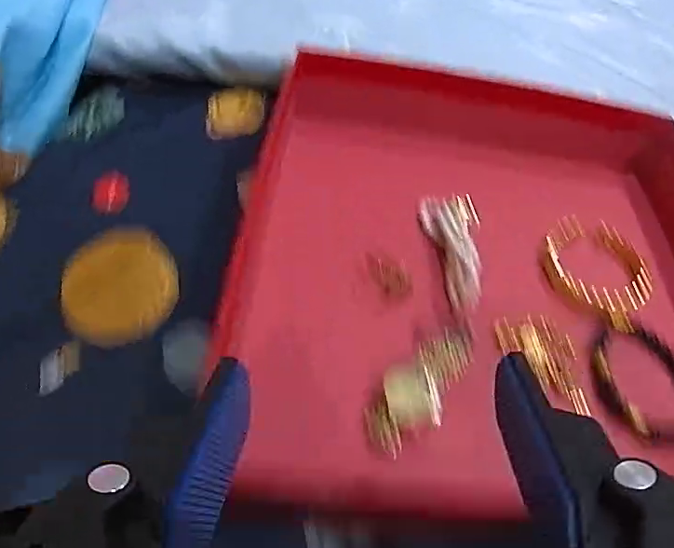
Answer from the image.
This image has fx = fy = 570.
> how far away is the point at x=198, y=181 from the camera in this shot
293 mm.
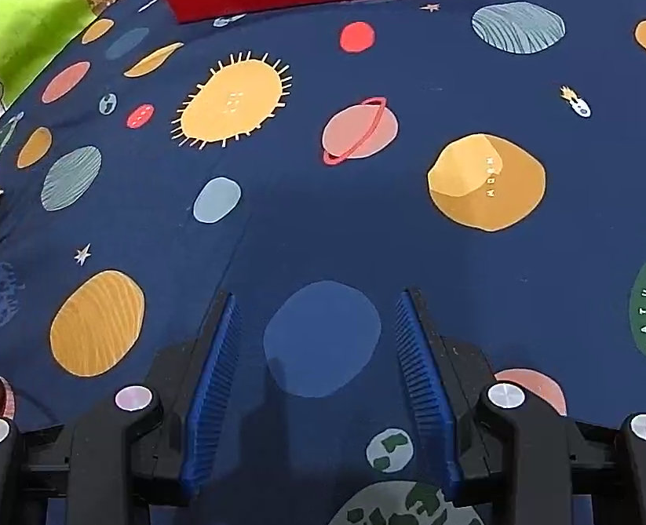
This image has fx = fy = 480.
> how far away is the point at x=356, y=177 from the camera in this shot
200 mm.
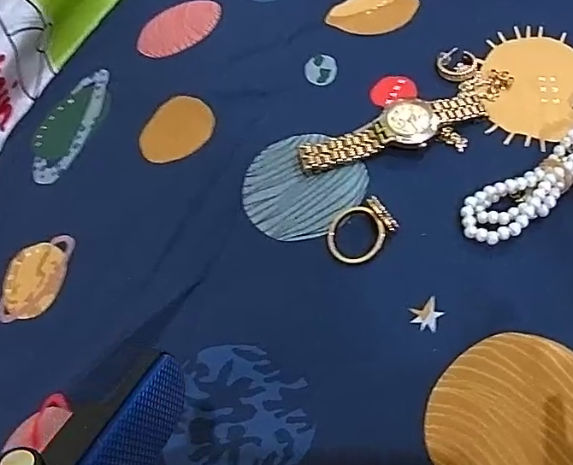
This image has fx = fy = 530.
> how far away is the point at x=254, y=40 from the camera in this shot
250 mm.
